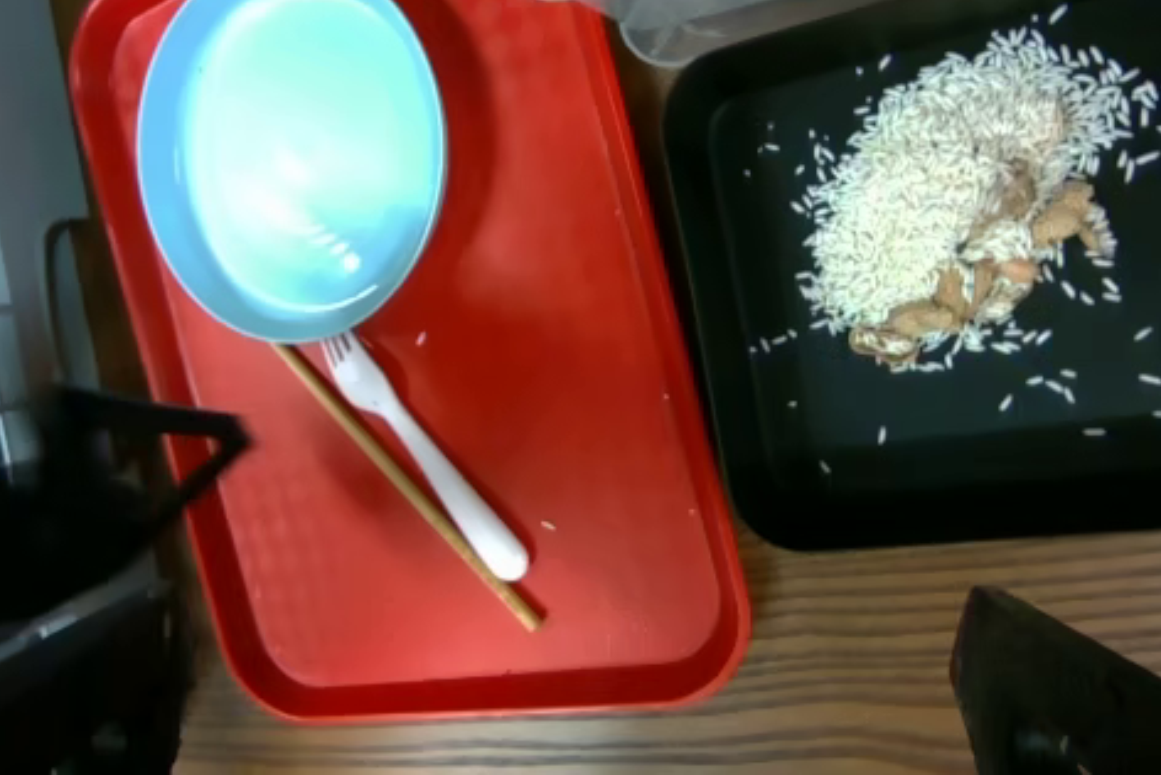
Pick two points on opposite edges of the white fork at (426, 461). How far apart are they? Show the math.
Physical span ≈ 14.9 cm
Edges: (328, 339), (519, 578)
Span in the image = sqrt((519 - 328)^2 + (578 - 339)^2) = 306 px
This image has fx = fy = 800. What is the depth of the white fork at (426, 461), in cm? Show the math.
Distance = focal length * physical span / span in the image = 800 * 14.9 / 306 = 39.0 cm
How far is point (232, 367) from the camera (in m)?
0.434
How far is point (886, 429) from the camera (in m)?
0.314
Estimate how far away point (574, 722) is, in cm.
38.0
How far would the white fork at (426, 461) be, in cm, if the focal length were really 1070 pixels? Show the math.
Distance = focal length * physical span / span in the image = 1070 * 14.9 / 306 = 52.1 cm
